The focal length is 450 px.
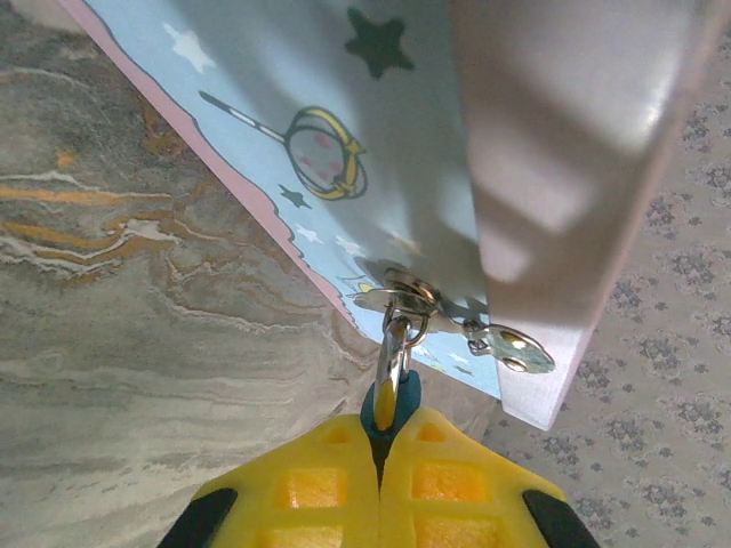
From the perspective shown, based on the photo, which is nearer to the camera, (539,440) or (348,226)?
(348,226)

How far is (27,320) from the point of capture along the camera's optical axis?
69 mm

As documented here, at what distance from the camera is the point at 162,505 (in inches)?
4.40

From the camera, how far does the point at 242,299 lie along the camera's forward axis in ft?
0.360

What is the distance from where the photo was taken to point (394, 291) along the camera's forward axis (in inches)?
4.01

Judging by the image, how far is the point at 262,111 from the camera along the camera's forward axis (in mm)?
67

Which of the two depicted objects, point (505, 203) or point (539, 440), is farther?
point (539, 440)

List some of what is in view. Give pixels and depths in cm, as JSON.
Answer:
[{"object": "small teal padlock", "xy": [394, 400], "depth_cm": 8.8}]

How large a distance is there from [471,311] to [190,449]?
3.08 inches

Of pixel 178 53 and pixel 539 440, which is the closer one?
pixel 178 53

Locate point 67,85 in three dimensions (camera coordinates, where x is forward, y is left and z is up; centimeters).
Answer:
(6.2, 4.1, 2.6)

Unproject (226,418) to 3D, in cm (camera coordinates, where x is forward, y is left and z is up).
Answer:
(12.2, 3.7, -3.9)

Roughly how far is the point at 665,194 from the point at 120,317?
0.625 m

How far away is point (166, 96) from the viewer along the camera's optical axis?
0.071 metres

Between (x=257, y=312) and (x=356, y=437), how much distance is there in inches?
1.93

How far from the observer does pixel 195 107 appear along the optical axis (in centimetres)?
7.2

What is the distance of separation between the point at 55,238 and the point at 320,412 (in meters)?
0.122

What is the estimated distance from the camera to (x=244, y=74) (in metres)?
0.062
